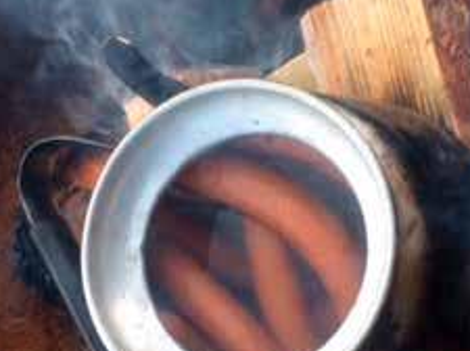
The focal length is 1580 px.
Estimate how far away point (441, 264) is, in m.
0.709
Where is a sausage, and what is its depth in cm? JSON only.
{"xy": [285, 218], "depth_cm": 70.0}
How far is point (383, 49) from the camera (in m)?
0.845
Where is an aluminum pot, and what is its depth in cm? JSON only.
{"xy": [391, 276], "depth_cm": 64.4}
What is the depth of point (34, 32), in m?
1.079
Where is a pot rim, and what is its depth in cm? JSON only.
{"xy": [136, 209], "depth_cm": 70.4}
